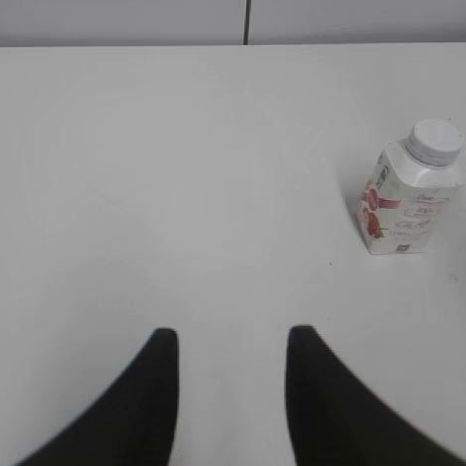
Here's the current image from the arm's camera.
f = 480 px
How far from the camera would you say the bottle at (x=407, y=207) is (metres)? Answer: 0.388
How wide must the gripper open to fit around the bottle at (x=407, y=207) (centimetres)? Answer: 6.2
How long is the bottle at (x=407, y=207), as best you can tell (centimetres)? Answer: 12.7
